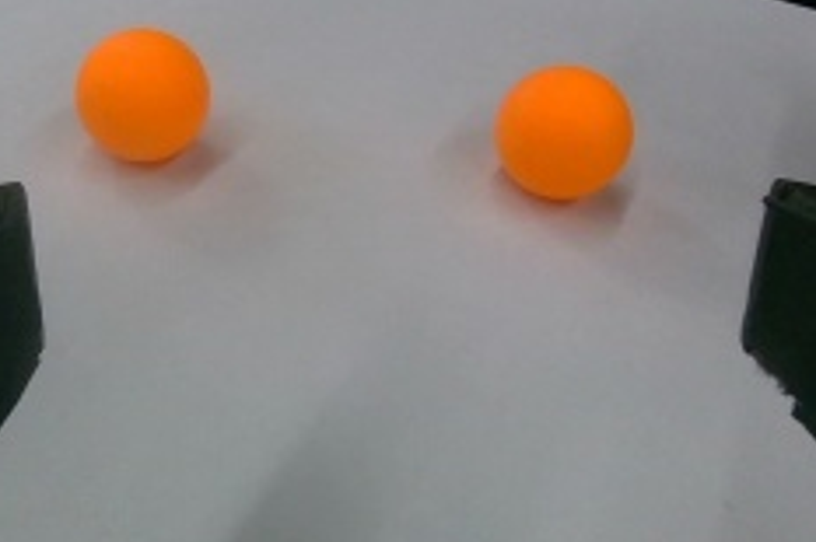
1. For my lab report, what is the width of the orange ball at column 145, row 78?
It measures about 4 cm.
